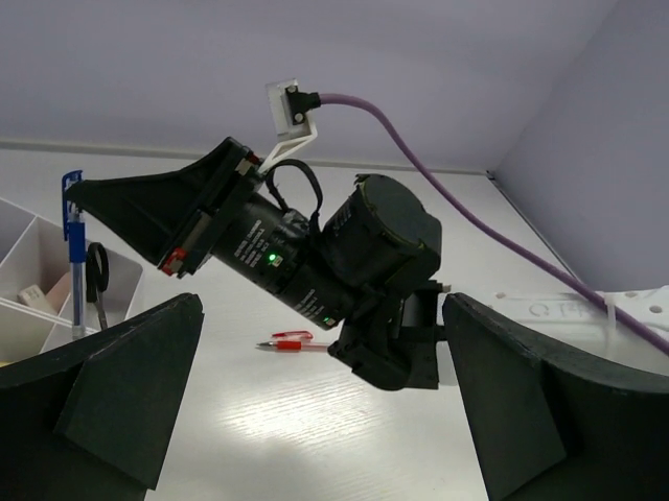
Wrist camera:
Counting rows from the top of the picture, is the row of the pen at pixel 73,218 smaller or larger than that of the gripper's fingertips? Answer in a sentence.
The row number is smaller for the pen at pixel 73,218.
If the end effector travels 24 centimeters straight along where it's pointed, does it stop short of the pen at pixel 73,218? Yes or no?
No
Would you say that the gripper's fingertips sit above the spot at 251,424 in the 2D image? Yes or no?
Yes.
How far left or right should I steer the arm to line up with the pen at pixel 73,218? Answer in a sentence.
Centering the tool tip on the pen at pixel 73,218 calls for a sideways translation of 17.0 centimeters left.
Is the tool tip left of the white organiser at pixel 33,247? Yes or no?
No
